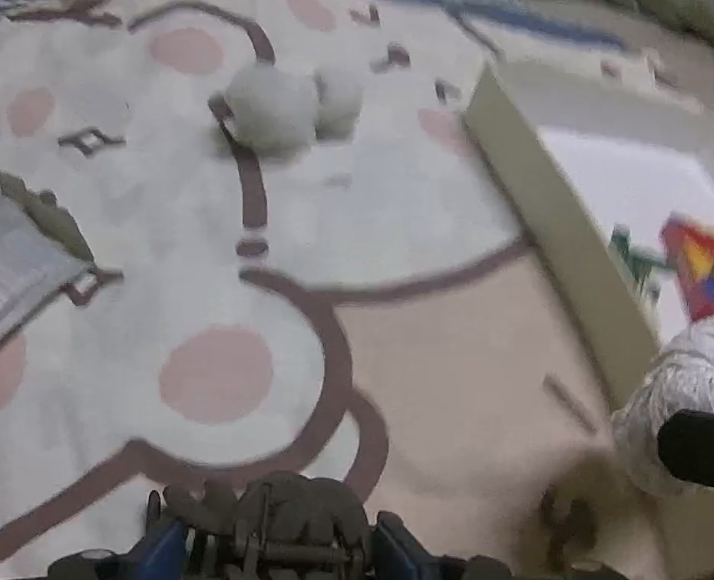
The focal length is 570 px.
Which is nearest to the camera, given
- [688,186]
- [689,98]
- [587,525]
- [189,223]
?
[587,525]

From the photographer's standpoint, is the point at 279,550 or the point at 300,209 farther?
the point at 300,209

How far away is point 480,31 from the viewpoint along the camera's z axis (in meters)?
0.44

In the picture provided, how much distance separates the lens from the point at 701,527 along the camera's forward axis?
0.661 ft

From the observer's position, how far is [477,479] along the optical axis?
0.22 m

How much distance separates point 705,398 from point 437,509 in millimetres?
111

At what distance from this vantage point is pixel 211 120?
1.024 feet

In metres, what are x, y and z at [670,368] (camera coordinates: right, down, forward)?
(0.093, 0.019, 0.150)

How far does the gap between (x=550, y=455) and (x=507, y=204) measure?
15.8 cm

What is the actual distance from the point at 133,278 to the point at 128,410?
0.214ft

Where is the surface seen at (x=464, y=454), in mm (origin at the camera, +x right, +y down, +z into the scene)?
(45, 65, 223)

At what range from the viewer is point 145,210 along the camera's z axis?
26.4 centimetres

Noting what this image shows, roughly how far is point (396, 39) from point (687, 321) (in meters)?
0.27

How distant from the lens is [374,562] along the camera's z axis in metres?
0.13

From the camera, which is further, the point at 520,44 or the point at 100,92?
the point at 520,44

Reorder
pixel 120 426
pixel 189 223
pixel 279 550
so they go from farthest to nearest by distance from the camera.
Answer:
pixel 189 223 → pixel 120 426 → pixel 279 550

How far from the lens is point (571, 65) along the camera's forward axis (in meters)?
0.47

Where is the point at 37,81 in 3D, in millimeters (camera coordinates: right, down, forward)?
(-190, -139, 301)

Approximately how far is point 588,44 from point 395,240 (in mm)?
396

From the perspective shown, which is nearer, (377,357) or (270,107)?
(377,357)

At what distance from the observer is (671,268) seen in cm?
33.5

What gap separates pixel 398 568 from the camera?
0.370 feet

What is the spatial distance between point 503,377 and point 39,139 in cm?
27.2
